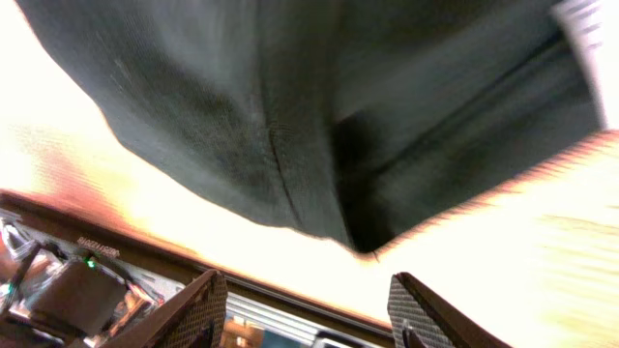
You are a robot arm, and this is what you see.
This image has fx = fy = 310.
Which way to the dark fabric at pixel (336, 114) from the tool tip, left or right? Right
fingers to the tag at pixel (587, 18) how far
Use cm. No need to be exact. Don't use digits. Twelve centimetres
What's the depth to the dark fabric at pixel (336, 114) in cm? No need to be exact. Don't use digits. Fifteen centimetres
